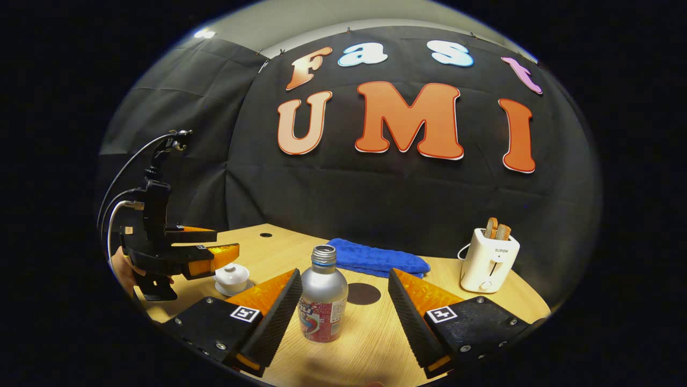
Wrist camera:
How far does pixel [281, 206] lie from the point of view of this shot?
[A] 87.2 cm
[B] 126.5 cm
A
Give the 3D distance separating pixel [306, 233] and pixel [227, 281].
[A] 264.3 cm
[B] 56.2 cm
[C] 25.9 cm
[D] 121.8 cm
B
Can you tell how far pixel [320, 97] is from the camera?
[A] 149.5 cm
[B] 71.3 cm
B
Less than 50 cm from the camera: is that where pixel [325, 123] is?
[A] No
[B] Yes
A
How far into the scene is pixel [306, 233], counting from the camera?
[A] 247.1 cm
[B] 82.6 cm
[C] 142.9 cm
B
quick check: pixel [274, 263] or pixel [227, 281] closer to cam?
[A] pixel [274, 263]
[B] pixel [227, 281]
B
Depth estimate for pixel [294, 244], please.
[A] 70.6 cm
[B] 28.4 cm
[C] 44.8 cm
A
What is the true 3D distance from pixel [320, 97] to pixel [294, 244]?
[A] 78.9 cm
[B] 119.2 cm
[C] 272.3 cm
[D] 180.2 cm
A
